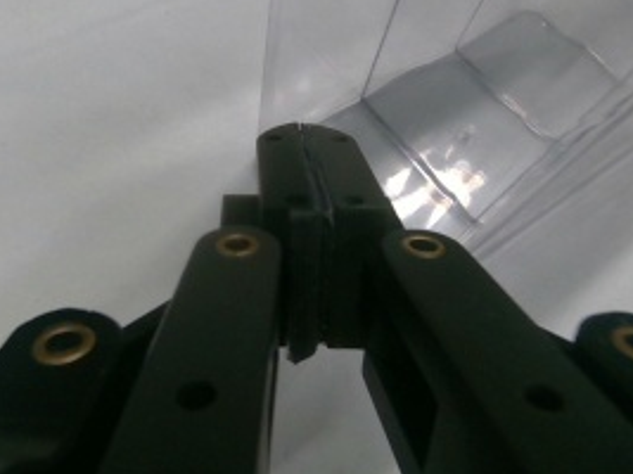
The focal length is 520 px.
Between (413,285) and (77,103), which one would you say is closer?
(413,285)

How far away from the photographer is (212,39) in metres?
0.162

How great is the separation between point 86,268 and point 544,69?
0.525 ft

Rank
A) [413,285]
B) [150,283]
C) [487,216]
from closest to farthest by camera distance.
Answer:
[413,285], [150,283], [487,216]

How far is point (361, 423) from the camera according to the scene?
0.393ft

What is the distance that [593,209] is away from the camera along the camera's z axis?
0.514 feet

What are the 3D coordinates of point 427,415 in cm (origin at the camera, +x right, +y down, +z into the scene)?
(1.5, 2.4, 7.1)

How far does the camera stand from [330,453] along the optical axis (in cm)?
11.6

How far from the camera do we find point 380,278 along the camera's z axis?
0.082 m

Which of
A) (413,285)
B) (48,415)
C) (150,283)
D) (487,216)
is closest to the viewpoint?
(48,415)

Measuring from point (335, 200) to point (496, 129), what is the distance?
95mm

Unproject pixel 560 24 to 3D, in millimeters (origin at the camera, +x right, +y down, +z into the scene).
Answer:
(88, -77, 193)

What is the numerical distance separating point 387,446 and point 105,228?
8.6 cm

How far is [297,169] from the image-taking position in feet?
0.335

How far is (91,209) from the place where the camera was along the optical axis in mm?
130

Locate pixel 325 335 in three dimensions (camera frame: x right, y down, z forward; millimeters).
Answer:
(1, 17, 92)

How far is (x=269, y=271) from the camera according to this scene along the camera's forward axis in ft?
0.250

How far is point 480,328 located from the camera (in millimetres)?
67

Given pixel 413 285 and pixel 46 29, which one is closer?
pixel 413 285

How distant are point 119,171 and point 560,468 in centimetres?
12.1

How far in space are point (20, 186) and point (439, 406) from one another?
0.118 m

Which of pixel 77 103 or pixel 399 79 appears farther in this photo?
pixel 399 79

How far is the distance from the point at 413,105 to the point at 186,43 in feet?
0.247
